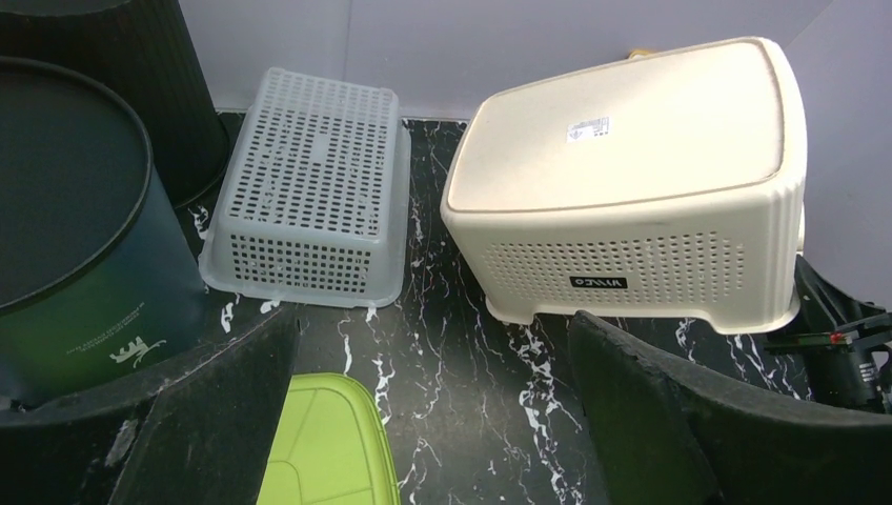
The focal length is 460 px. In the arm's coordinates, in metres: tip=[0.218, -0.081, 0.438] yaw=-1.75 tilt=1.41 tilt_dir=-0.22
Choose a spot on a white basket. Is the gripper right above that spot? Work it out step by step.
White basket: at (305, 244)
Going straight down, the gripper lands at: (348, 453)
Error right in the image ≈ -0.073 m
Error up in the image ≈ 0.226 m
Image right, in the arm's axes = (cos(yaw), sin(yaw)) = (cos(-1.75), sin(-1.75)) = (-0.178, -0.984)
Image up, in the arm's axes = (-sin(yaw), cos(yaw)) = (0.984, -0.178)
Move = error right · image right + error up · image up = -0.073 · (-0.178, -0.984) + 0.226 · (0.984, -0.178) = (0.235, 0.032) m
Goal = tip + move = (0.218, -0.081) + (0.235, 0.032) = (0.453, -0.049) m
Distance to move = √(0.235² + 0.032²) = 0.237 m
Lined up (within 0.02 m)? 0.237 ≥ 0.02, so no
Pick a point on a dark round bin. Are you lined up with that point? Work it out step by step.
Dark round bin: at (100, 281)
Going straight down, the gripper lands at: (348, 453)
Error right in the image ≈ -0.199 m
Error up in the image ≈ 0.090 m
Image right, in the arm's axes = (cos(yaw), sin(yaw)) = (cos(-1.75), sin(-1.75)) = (-0.178, -0.984)
Image up, in the arm's axes = (-sin(yaw), cos(yaw)) = (0.984, -0.178)
Move = error right · image right + error up · image up = -0.199 · (-0.178, -0.984) + 0.090 · (0.984, -0.178) = (0.124, 0.180) m
Goal = tip + move = (0.218, -0.081) + (0.124, 0.180) = (0.342, 0.099) m
Distance to move = √(0.124² + 0.180²) = 0.219 m
Lined up (within 0.02 m)? 0.219 ≥ 0.02, so no
